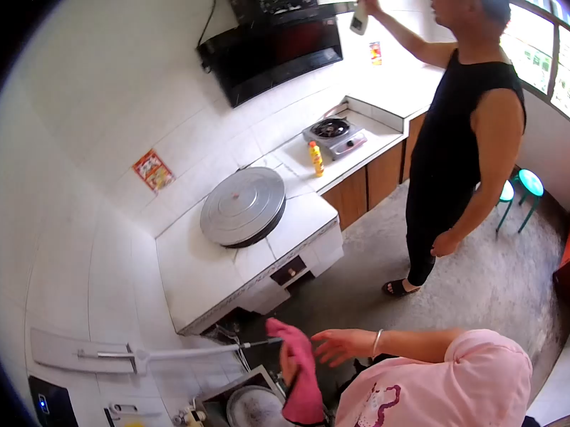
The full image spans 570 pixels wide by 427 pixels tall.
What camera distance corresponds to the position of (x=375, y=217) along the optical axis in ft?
5.612

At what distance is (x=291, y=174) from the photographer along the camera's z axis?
1.413 meters

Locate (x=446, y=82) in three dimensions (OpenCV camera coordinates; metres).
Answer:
(0.514, -0.452, 0.481)

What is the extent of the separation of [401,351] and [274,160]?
143.0cm

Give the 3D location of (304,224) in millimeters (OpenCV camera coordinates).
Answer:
(103, 57, 1136)

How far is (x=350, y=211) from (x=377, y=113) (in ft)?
2.637

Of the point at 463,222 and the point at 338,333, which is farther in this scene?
the point at 463,222

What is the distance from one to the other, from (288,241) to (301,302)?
835 millimetres

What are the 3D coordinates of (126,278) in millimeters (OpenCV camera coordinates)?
(-898, 338, 949)

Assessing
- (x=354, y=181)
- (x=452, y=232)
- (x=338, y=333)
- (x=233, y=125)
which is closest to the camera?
(x=338, y=333)

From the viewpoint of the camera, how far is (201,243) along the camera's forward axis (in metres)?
1.230

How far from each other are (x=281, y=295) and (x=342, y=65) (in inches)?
77.33

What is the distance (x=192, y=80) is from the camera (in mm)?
1011

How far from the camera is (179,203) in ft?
5.085

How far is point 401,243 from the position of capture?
148.2 centimetres

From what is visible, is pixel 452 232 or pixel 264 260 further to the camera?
pixel 264 260

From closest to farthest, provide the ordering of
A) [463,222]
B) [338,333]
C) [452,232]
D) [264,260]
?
1. [338,333]
2. [463,222]
3. [452,232]
4. [264,260]

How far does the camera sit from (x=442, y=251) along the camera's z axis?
0.657 m

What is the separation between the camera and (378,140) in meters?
1.312

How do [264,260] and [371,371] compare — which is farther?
[264,260]

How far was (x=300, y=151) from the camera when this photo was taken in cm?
155.3

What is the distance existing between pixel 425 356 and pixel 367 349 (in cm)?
13.3

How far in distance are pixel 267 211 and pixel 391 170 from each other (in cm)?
106.0
